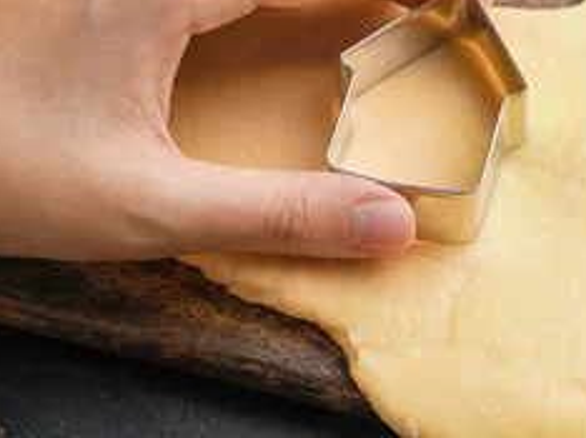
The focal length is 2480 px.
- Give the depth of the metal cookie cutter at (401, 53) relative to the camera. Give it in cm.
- 58.4 cm.
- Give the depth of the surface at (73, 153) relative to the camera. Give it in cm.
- 53.7 cm.
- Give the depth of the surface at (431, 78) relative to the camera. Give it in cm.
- 58.5 cm.
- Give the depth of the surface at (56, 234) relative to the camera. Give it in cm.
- 54.1 cm.
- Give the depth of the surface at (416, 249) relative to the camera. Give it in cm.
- 55.8 cm.
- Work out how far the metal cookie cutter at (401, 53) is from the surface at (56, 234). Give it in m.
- 0.096 m.
